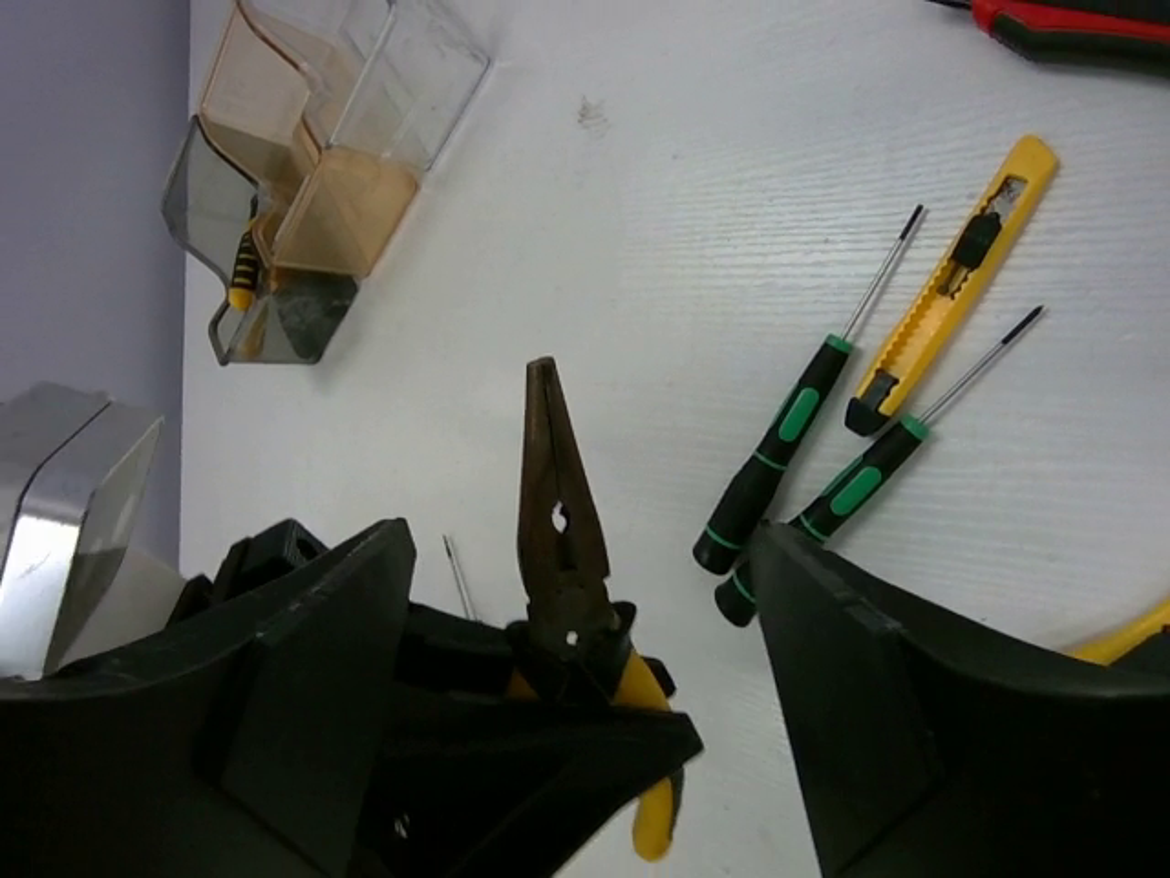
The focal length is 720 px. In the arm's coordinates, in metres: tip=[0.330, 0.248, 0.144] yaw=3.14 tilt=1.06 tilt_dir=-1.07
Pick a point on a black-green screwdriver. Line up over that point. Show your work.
Black-green screwdriver: pixel (854, 485)
Going straight down, the gripper lands at: (830, 500)
Gap right in the picture ≈ 0.008 m
Gap up in the picture ≈ 0.005 m
Picture right, in the arm's axes = (cos(yaw), sin(yaw)) = (cos(3.14), sin(3.14)) = (-1.000, 0.002)
Picture up, in the arm's axes = (-sin(yaw), cos(yaw)) = (-0.002, -1.000)
Move = gap right * picture right + gap up * picture up = 0.008 * (-1.000, 0.002) + 0.005 * (-0.002, -1.000) = (-0.008, -0.005) m
Target = tip + move = (0.330, 0.248) + (-0.008, -0.005) = (0.322, 0.243) m
Distance to move = sqrt((-0.008)^2 + (-0.005)^2) = 0.009 m
Lined up already (within 0.02 m)? 0.009 < 0.02, so yes
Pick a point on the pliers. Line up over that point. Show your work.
Pliers: pixel (574, 650)
Going straight down, the gripper lands at: (830, 500)
Gap right in the picture ≈ -0.013 m
Gap up in the picture ≈ -0.028 m
Picture right, in the arm's axes = (cos(yaw), sin(yaw)) = (cos(3.14), sin(3.14)) = (-1.000, 0.002)
Picture up, in the arm's axes = (-sin(yaw), cos(yaw)) = (-0.002, -1.000)
Move = gap right * picture right + gap up * picture up = -0.013 * (-1.000, 0.002) + (-0.028) * (-0.002, -1.000) = (0.013, 0.028) m
Target = tip + move = (0.330, 0.248) + (0.013, 0.028) = (0.343, 0.276) m
Distance to move = sqrt(0.013^2 + 0.028^2) = 0.031 m
Lined up already (within 0.02 m)? 0.031 >= 0.02, so no
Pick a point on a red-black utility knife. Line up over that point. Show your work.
Red-black utility knife: pixel (1094, 32)
Going straight down, the gripper lands at: (830, 500)
Gap right in the picture ≈ 0.077 m
Gap up in the picture ≈ 0.129 m
Picture right, in the arm's axes = (cos(yaw), sin(yaw)) = (cos(3.14), sin(3.14)) = (-1.000, 0.002)
Picture up, in the arm's axes = (-sin(yaw), cos(yaw)) = (-0.002, -1.000)
Move = gap right * picture right + gap up * picture up = 0.077 * (-1.000, 0.002) + 0.129 * (-0.002, -1.000) = (-0.077, -0.129) m
Target = tip + move = (0.330, 0.248) + (-0.077, -0.129) = (0.253, 0.119) m
Distance to move = sqrt((-0.077)^2 + (-0.129)^2) = 0.150 m
Lined up already (within 0.02 m)? 0.150 >= 0.02, so no
